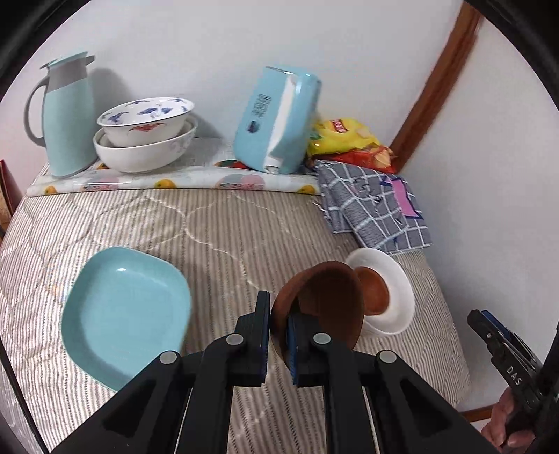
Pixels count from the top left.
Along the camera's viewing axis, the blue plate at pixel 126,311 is 18.2 centimetres out.
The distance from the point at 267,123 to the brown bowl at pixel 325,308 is 30.8 centimetres.
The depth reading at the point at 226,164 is 39.1 centimetres.
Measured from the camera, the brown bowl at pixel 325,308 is 13.3 centimetres away.
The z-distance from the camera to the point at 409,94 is 42.3 centimetres.
